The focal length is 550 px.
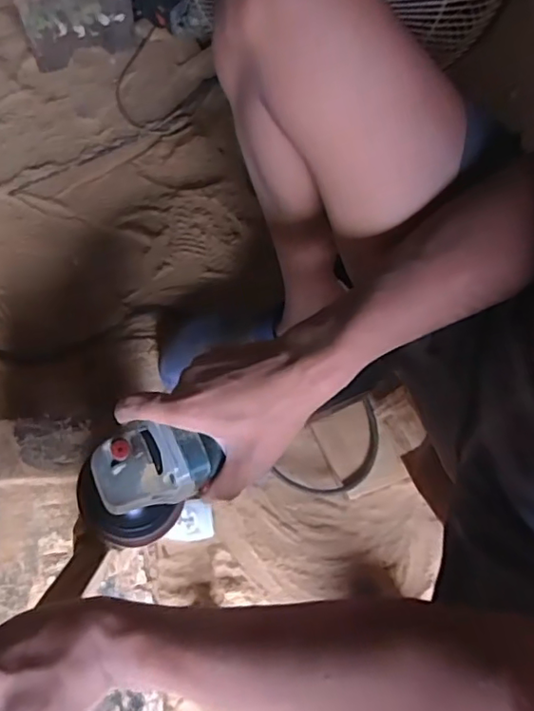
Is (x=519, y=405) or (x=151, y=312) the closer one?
(x=519, y=405)

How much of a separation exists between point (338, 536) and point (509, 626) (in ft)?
1.288

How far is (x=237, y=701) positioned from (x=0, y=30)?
3.579 ft

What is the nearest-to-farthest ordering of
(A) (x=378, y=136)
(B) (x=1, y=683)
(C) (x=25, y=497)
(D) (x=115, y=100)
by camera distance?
1. (B) (x=1, y=683)
2. (A) (x=378, y=136)
3. (C) (x=25, y=497)
4. (D) (x=115, y=100)

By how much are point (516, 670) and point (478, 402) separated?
0.189 meters

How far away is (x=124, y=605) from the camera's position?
1.174ft

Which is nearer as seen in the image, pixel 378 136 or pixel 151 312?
pixel 378 136

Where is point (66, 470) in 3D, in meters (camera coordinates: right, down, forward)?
(-0.204, 0.108, 0.543)

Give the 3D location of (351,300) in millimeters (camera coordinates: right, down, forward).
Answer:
(55, -46, 416)

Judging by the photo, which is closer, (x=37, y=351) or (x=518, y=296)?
(x=518, y=296)

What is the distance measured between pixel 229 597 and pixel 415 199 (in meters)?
0.487

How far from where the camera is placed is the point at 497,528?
45.0 cm

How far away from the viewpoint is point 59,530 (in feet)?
1.758

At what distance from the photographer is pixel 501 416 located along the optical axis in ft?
1.420

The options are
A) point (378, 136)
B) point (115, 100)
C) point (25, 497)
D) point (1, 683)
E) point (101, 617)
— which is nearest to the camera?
point (1, 683)

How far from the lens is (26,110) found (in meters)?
0.868

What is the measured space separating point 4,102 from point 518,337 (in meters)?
0.894

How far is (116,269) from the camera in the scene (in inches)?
31.56

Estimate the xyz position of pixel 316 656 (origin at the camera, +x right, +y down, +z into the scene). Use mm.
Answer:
(20, 155, 331)

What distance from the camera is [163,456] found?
419 millimetres

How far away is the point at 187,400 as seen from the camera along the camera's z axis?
0.403 m

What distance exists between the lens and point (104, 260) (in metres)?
0.810

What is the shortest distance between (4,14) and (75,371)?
721 millimetres
